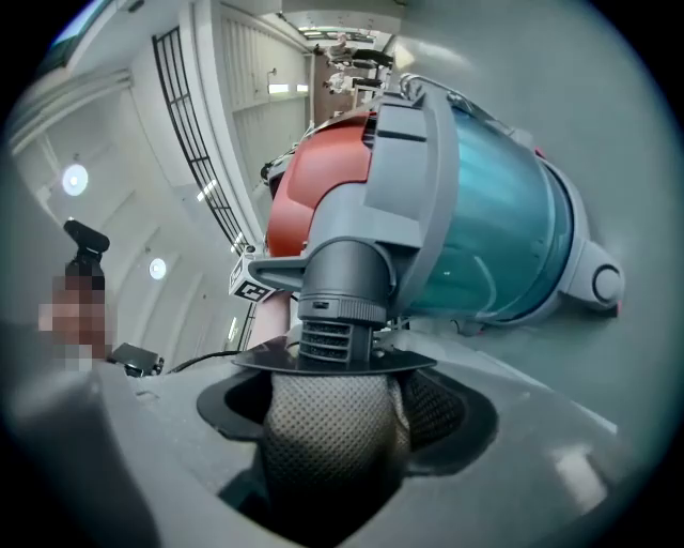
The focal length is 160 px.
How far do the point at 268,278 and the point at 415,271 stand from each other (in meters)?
0.11

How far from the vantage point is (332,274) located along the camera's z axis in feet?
0.31

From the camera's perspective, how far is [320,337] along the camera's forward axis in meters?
0.09

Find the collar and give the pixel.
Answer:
[332, 365]

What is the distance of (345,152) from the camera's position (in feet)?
0.33

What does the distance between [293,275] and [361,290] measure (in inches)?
2.27

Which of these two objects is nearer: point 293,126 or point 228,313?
point 293,126

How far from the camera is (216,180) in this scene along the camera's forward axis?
241.3 centimetres

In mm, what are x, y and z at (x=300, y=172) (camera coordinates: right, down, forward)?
(-34, -78, 111)

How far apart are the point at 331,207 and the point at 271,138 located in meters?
4.87

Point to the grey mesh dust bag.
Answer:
[322, 451]

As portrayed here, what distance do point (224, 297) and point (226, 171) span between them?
17.353ft

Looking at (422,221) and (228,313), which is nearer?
(422,221)

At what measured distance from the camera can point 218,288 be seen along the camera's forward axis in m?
5.27

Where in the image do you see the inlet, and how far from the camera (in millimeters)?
[342,290], 90 millimeters

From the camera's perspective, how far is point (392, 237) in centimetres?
9.7

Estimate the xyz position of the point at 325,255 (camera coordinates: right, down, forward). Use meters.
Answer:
(-0.012, -0.011, 0.097)

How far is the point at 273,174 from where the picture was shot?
149 mm

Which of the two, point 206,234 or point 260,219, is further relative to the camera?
point 206,234

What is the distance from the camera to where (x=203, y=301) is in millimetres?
4583
